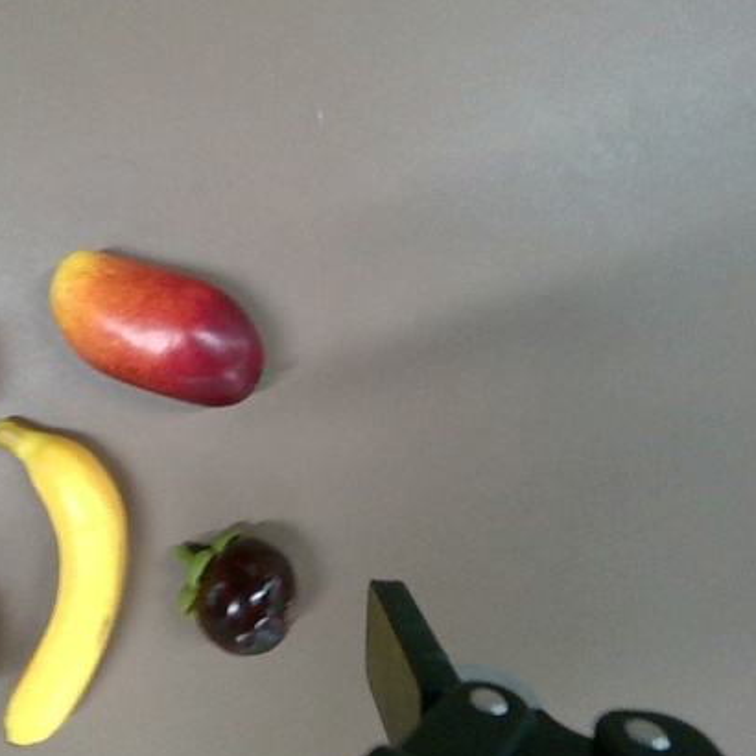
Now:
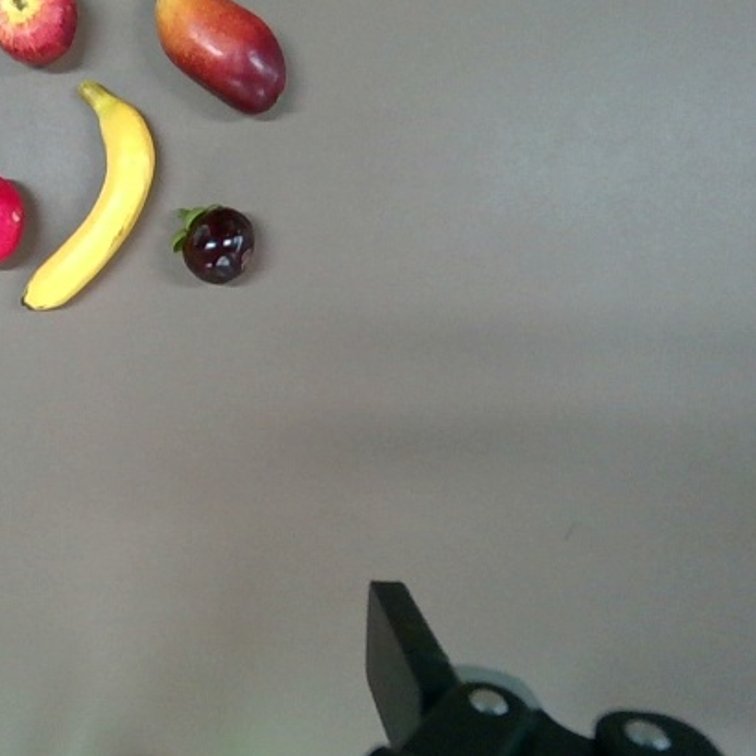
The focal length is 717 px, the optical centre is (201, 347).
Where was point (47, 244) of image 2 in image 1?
[16, 642]
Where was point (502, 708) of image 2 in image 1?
on the gripper
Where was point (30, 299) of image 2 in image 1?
[15, 737]
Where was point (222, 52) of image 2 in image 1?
[158, 346]
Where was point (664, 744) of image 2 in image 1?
on the gripper
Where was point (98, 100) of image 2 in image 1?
[20, 445]
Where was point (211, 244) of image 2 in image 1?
[234, 606]
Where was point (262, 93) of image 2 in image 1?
[234, 375]
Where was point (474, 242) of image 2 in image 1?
[604, 459]
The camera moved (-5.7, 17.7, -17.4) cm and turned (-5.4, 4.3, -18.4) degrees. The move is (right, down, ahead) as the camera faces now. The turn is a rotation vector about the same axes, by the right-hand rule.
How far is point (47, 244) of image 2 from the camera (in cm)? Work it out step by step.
Match in image 1: (16, 642)
Lens distortion: small
Corrected for the turn = (16, 642) rotated by (5.4, -4.3, 18.4) degrees = (-109, 493)
Parallax in y = 493 - 244 = 249 px
Pixels from centre = 493 - 347 = 146 px
Depth = (focal length × move down - pixels from centre × move ahead) / parallax = (717 × 17.7 - 146 × (-17.4)) / 249 = (12690.9 - (-2540.4)) / 249 = 15231.3 / 249 = 61.2 cm
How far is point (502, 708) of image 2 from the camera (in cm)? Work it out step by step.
Match in image 1: it moves with the camera, so can't triangulate
Estimated depth ≈ 10.2 cm
